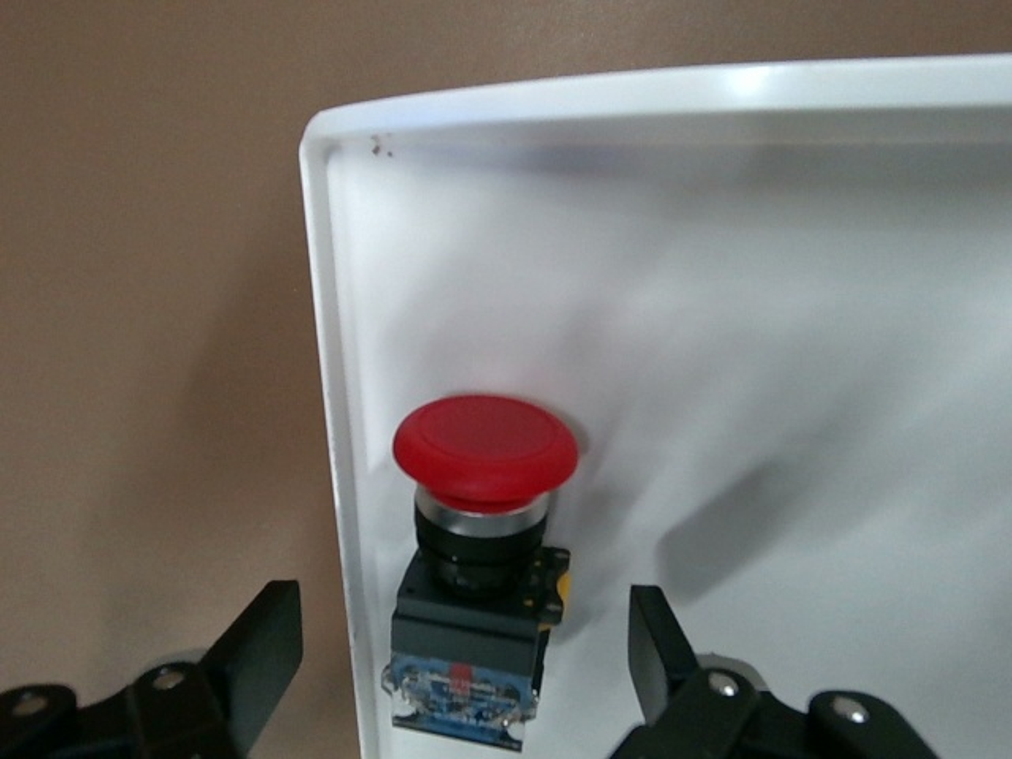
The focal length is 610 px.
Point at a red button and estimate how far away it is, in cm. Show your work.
Pixel: (486, 454)
Endpoints: (394, 454), (577, 454)
Size in pixels = 577 - 394 = 183 px
Physical size ≈ 5.2 cm
Depth = focal length · physical size / size in pixels = 610 · 5.2 / 183 = 17.3 cm
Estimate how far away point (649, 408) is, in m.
0.193
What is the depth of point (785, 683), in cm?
22.0
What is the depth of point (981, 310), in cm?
16.6
